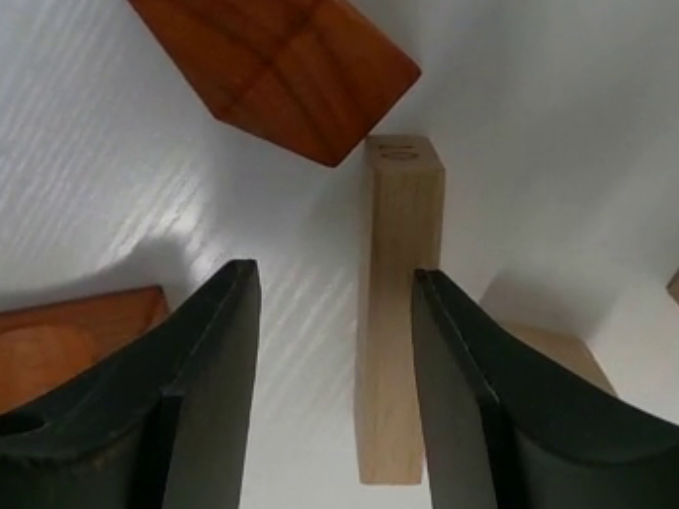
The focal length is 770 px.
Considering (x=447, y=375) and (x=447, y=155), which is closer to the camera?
(x=447, y=375)

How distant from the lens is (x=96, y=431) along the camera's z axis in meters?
0.08

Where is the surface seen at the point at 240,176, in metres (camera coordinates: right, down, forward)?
(-0.022, -0.017, 0.169)

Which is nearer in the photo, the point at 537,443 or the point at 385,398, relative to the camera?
the point at 537,443

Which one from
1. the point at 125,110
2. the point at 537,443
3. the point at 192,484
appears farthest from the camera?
the point at 125,110

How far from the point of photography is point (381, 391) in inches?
6.44

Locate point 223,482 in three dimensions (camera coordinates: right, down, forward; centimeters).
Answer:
(-1.7, 3.3, 11.7)

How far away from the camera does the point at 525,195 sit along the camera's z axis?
0.17 metres

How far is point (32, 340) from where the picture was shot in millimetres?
172

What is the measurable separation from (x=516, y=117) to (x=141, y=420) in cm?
11.4

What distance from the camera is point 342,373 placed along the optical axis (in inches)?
7.55

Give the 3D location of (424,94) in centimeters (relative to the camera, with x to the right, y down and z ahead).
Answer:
(1.8, -3.4, 16.2)

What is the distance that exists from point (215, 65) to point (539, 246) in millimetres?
87

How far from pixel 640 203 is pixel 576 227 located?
0.051 feet

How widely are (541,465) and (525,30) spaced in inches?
4.57

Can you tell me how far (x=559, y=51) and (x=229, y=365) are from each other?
0.315ft

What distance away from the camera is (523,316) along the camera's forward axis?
0.19 meters

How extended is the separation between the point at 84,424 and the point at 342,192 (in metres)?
0.10

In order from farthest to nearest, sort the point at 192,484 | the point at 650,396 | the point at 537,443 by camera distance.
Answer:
1. the point at 650,396
2. the point at 192,484
3. the point at 537,443

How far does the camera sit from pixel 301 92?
140 millimetres

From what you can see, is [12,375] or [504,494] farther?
[12,375]

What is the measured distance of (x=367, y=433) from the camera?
0.549 ft

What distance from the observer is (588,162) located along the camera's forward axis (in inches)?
6.71
